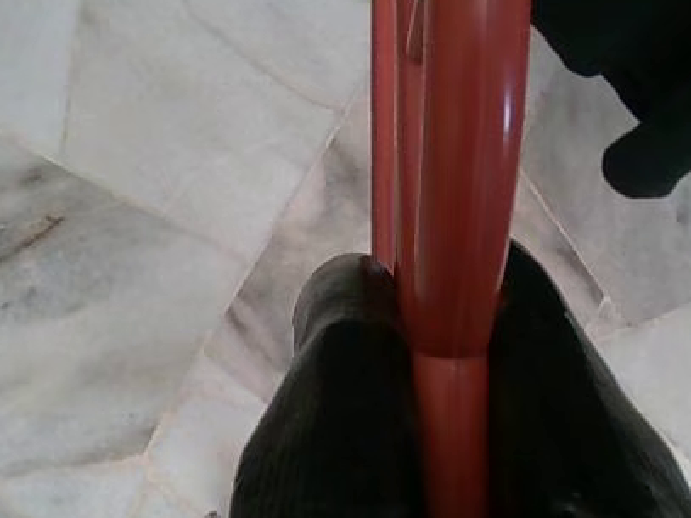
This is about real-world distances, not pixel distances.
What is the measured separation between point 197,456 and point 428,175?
619 mm

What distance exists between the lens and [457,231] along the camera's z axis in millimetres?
61

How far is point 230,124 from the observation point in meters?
0.709

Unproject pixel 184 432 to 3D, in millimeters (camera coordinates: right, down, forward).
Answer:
(-153, 164, 636)

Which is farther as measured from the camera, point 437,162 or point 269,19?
point 269,19

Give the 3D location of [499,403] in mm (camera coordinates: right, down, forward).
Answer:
(14, 13, 63)

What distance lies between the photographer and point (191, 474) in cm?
62.8

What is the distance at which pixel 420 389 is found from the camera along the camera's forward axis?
0.065 metres

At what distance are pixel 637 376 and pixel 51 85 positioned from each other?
2.179 ft

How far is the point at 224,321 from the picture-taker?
0.662m

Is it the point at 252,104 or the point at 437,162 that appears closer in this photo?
the point at 437,162

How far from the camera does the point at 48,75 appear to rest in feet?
2.352

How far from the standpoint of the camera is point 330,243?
2.242 ft

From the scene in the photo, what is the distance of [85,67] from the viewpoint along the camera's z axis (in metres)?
0.720

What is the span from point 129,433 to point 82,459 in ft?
0.163

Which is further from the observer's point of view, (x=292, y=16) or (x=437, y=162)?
(x=292, y=16)

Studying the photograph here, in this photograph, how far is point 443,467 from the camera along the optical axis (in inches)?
2.44

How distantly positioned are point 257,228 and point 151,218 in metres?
0.106

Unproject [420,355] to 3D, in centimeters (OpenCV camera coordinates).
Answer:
(0.7, 0.9, 6.6)

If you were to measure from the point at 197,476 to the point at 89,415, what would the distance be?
0.392ft

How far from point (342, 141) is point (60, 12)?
0.334 meters
